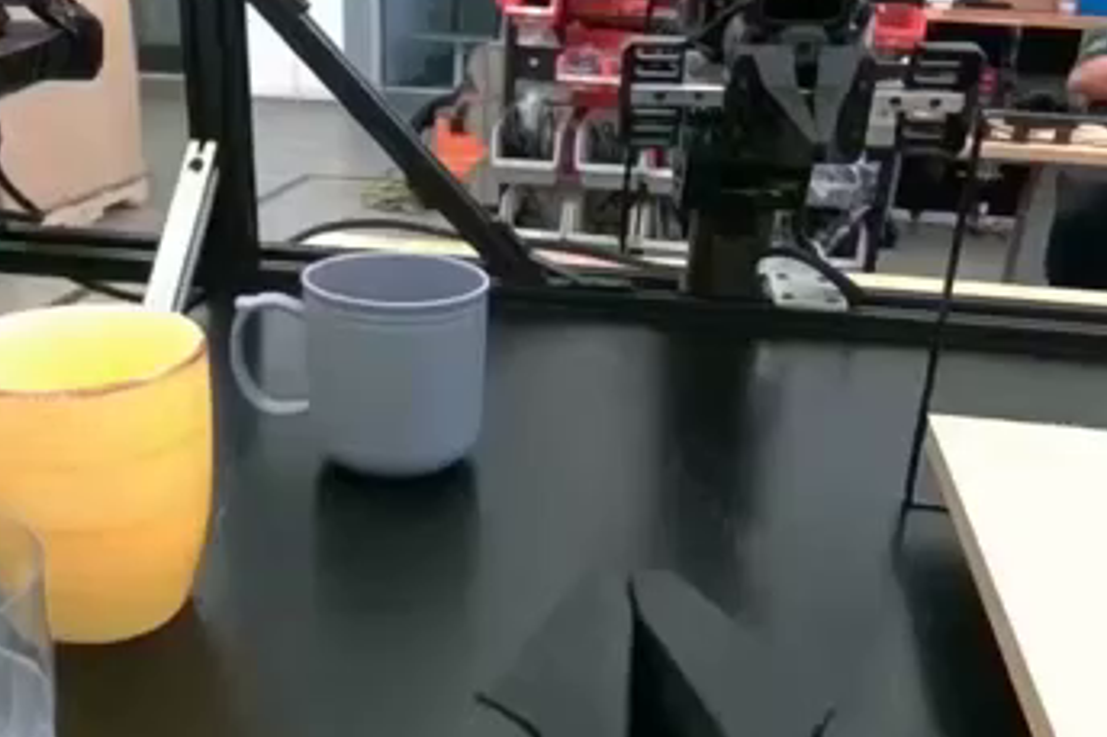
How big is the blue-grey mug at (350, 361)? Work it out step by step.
Physical size ≈ 12.1 cm
Opposite edges: (229, 356), (482, 368)
Size in pixels = √((482 - 229)² + (368 - 356)²) = 253 px
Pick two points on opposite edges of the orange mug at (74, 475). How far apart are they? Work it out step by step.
Physical size ≈ 11.8 cm
Opposite edges: (74, 307), (74, 642)
Size in pixels = 642 - 307 = 335 px
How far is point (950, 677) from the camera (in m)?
0.374
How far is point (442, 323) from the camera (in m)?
0.456
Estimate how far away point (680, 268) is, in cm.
75.9
